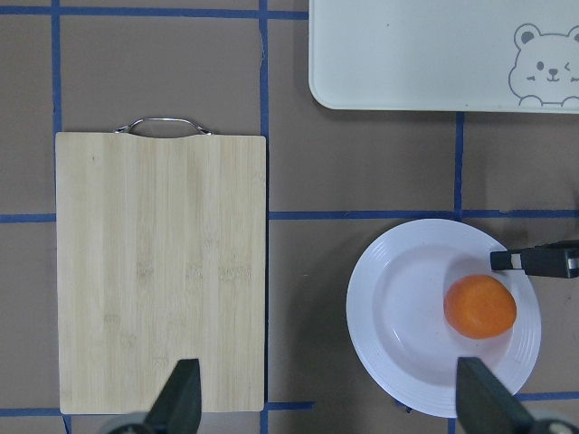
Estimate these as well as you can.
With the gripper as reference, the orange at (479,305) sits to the right.
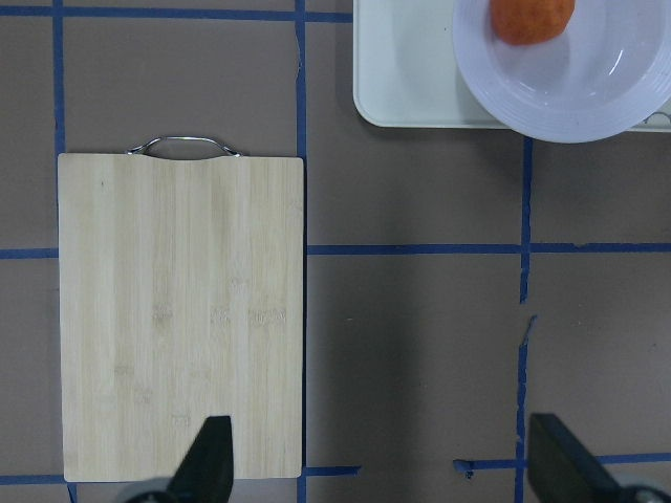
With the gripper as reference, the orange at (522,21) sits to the right.
